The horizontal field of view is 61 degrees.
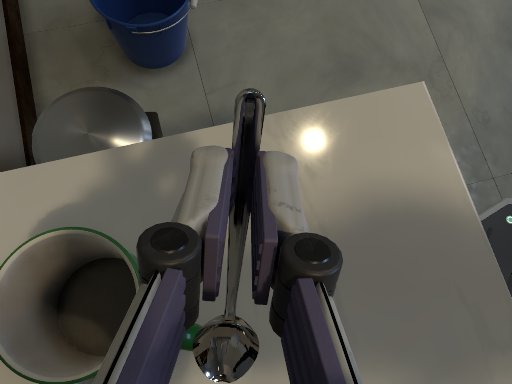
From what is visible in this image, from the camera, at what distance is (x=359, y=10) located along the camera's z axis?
1.502 m

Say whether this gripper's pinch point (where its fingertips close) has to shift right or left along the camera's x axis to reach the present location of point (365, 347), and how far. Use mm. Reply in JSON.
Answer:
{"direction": "right", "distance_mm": 86}

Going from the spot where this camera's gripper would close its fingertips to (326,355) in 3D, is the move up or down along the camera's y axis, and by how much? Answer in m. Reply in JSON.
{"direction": "down", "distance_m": 0.026}

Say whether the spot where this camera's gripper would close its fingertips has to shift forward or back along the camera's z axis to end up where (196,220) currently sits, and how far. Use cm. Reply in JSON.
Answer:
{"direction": "back", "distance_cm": 2.7}

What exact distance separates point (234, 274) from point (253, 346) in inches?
1.95

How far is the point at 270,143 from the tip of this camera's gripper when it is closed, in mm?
231

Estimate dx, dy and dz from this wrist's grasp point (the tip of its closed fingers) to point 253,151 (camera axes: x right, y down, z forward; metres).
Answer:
(0.004, -0.017, 0.004)

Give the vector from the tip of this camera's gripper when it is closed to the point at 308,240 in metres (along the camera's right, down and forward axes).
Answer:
(0.017, 0.008, -0.031)

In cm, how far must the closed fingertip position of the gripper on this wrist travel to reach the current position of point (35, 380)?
15.8

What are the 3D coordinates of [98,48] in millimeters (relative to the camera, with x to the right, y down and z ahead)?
(-498, -454, 1381)

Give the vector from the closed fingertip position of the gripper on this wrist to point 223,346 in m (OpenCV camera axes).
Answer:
(-0.010, 0.066, 0.062)

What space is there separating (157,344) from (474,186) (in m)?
1.459

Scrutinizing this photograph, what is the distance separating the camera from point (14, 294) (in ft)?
0.805

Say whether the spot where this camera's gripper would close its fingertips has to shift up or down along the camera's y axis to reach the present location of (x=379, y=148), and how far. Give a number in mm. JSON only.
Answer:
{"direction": "up", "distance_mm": 41}

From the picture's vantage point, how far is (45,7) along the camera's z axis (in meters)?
1.404

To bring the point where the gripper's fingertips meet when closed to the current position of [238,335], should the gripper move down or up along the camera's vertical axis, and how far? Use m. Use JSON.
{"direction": "down", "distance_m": 0.060}

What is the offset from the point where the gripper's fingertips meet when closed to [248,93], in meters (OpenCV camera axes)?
(0.002, -0.033, -0.008)

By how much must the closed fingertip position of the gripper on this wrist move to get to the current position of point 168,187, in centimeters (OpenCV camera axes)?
(-6.5, -0.8, 20.9)

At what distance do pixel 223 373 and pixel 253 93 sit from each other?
136 millimetres

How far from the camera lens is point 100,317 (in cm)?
30.9
